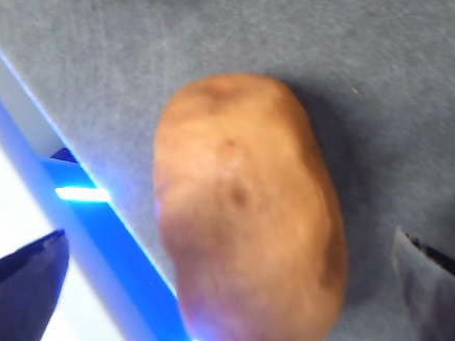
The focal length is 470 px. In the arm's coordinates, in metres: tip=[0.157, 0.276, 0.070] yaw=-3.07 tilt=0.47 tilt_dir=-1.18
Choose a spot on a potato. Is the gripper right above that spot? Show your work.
Potato: pixel (252, 229)
Spot straight below the gripper: (251, 257)
Offset right in the picture ~ 0.001 m
Offset up in the picture ~ 0.008 m
Picture right, in the arm's axes = (cos(yaw), sin(yaw)) = (cos(-3.07), sin(-3.07)) = (-0.997, -0.072)
Picture up, in the arm's axes = (-sin(yaw), cos(yaw)) = (0.072, -0.997)
Move = offset right * picture right + offset up * picture up = 0.001 * (-0.997, -0.072) + 0.008 * (0.072, -0.997) = (0.000, -0.008) m
New position = tip + move = (0.157, 0.276) + (0.000, -0.008) = (0.157, 0.268) m
Length of the move = sqrt(0.000**2 + (-0.008)**2) = 0.008 m
Lined up (within 0.02 m)? 0.008 < 0.02, so yes
